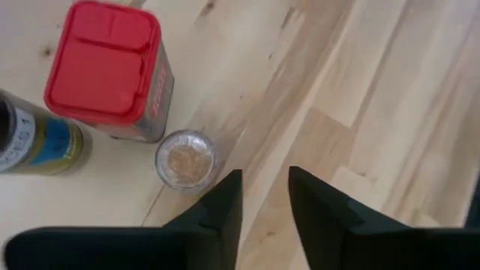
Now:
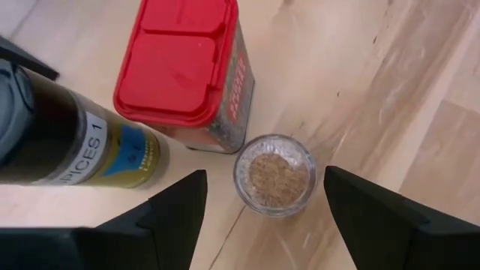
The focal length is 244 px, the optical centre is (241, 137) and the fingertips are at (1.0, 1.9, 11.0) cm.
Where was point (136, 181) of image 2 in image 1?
[59, 168]
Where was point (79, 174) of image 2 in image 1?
[8, 163]
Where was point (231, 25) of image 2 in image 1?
[155, 44]
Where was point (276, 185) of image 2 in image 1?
[188, 168]
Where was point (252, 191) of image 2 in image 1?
[170, 173]
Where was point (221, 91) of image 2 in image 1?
[146, 96]
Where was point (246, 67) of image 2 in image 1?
[166, 71]
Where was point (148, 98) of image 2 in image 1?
[81, 100]
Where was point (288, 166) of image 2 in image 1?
[197, 154]
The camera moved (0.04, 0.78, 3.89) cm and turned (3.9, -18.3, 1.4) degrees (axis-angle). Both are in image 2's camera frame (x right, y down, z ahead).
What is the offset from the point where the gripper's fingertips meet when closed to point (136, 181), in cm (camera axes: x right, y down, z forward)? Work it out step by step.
Same point in image 1: (59, 168)
Lens distortion: small
Corrected for the turn = (59, 168) rotated by (-3.9, 18.3, -1.4) degrees = (159, 182)
Parallax in x = 159 - 136 = 23 px
Pixels from centre = 159 - 241 = -82 px
Depth = (focal length · move right - pixels from centre · move ahead) / parallax = (244 · 0.04 - (-82) · 3.89) / 23 = (9.76 - (-318.98)) / 23 = 328.74 / 23 = 14.3 cm
Right of the camera = (x - centre x) · depth / focal length = (136 - 241) · 14.3 / 244 = -6.2 cm
Down from the camera = (y - centre y) · depth / focal length = (181 - 137) · 14.3 / 244 = 2.6 cm
From the fingertips = (right, down, depth) - fingertips = (-6.2, 2.6, 14.3) - (1.0, 1.9, 11.0) = (-7.2, 0.7, 3.3) cm
Between the fingers? no
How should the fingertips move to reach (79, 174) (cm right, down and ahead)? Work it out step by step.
Same point in image 1: (8, 163)
Lens distortion: small
Corrected for the turn = (8, 163) rotated by (-3.9, 18.3, -1.4) degrees = (125, 177)
Parallax in x = 125 - 79 = 46 px
Pixels from centre = 125 - 241 = -116 px
Depth = (focal length · move right - pixels from centre · move ahead) / parallax = (244 · 0.04 - (-116) · 3.89) / 46 = (9.76 - (-451.24)) / 46 = 461 / 46 = 10.0 cm
Right of the camera = (x - centre x) · depth / focal length = (79 - 241) · 10.0 / 244 = -6.6 cm
Down from the camera = (y - centre y) · depth / focal length = (174 - 137) · 10.0 / 244 = 1.5 cm
From the fingertips = (right, down, depth) - fingertips = (-6.6, 1.5, 10.0) - (1.0, 1.9, 11.0) = (-7.6, -0.4, -1.0) cm
Between the fingers? no
